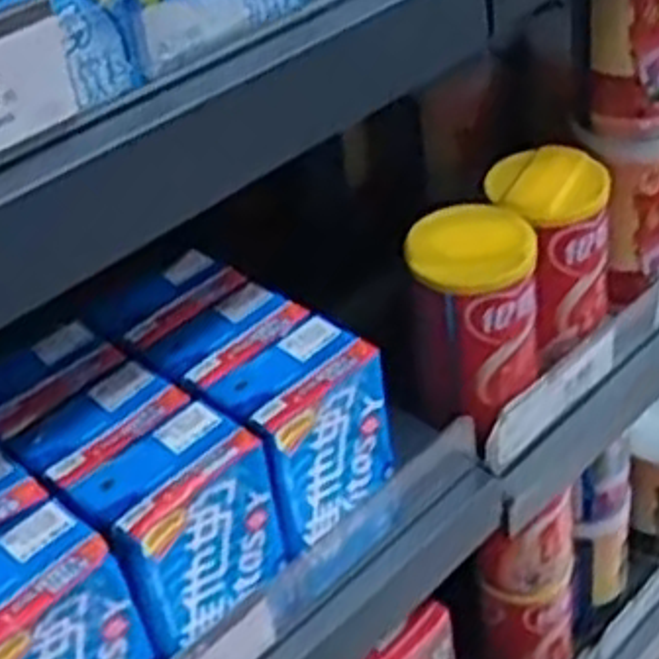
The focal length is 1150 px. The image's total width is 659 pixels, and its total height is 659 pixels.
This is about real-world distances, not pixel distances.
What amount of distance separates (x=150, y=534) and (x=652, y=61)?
340 millimetres

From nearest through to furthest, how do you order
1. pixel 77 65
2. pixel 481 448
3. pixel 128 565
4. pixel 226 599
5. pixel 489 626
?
pixel 77 65, pixel 128 565, pixel 226 599, pixel 481 448, pixel 489 626

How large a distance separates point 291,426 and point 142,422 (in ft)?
0.20

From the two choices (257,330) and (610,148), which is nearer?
(257,330)

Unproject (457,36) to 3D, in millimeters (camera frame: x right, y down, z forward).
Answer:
(48, -110, 425)

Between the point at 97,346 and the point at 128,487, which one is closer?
the point at 128,487

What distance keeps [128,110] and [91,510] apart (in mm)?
168

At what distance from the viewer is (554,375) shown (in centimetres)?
60.9

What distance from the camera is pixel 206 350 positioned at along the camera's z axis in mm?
510

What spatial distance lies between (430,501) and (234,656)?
126 millimetres

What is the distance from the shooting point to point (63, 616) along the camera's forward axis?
1.438 feet

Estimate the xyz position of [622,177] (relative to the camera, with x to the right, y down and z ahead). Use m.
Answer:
(0.161, -0.083, 0.619)

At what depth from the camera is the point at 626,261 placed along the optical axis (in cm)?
65.5

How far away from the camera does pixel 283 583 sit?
51.2 cm

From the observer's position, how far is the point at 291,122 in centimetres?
43.2

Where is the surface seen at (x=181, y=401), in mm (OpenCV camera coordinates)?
(-60, 29, 490)

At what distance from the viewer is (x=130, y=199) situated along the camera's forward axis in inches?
16.44

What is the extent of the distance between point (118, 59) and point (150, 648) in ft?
0.79

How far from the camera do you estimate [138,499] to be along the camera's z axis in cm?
45.1

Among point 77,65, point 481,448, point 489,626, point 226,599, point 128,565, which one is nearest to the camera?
point 77,65

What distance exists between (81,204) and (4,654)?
15.5cm

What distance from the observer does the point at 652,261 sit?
2.156 ft

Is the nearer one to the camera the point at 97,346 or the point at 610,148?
the point at 97,346
